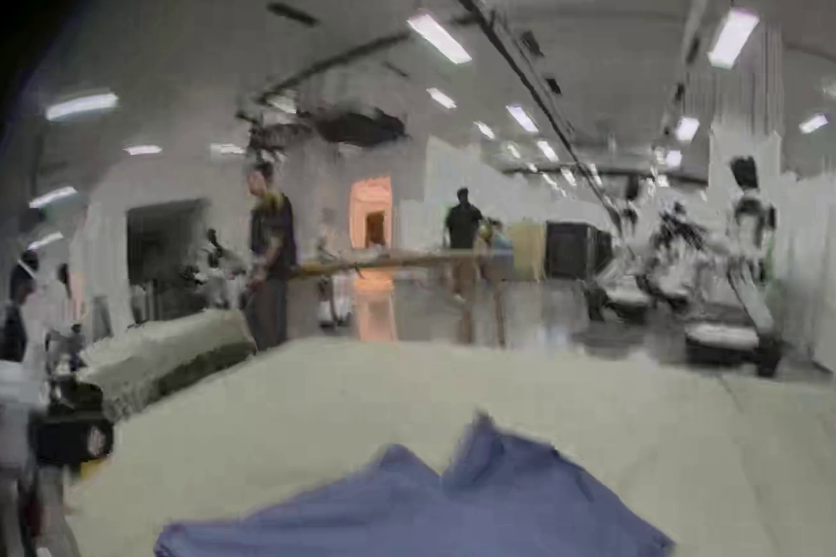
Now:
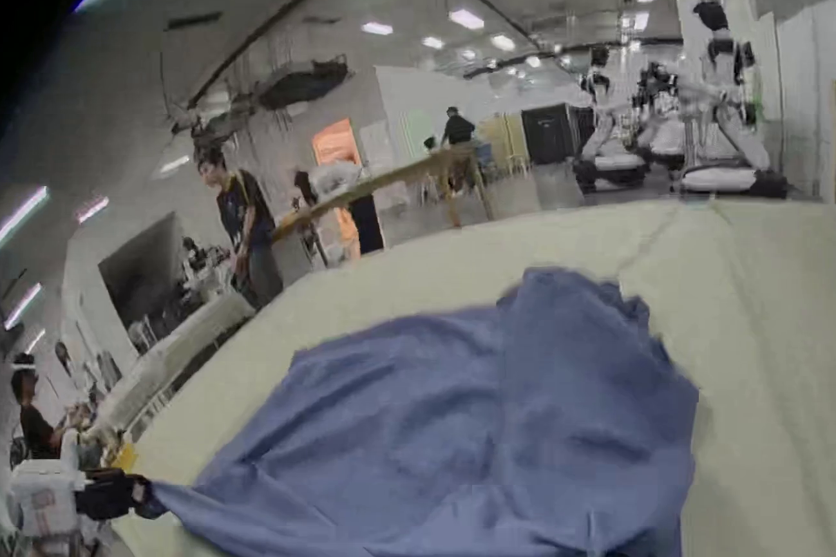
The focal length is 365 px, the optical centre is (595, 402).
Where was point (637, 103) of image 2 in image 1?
[655, 242]
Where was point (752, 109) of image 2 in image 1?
[764, 267]
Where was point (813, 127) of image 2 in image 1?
[816, 287]
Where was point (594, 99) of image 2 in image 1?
[618, 229]
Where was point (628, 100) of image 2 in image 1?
[648, 237]
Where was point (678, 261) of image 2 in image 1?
[703, 458]
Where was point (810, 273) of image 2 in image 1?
[819, 485]
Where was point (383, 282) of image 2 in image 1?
[400, 389]
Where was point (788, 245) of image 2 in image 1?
[799, 446]
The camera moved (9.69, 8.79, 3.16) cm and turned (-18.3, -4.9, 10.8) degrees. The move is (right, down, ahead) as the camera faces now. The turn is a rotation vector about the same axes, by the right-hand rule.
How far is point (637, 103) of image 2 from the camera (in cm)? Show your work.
Match in image 1: (655, 242)
Lens distortion: too large to triangulate
Estimated depth ≈ 286.0 cm
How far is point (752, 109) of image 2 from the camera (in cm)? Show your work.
Match in image 1: (764, 267)
Lens distortion: too large to triangulate
Estimated depth ≈ 170.9 cm
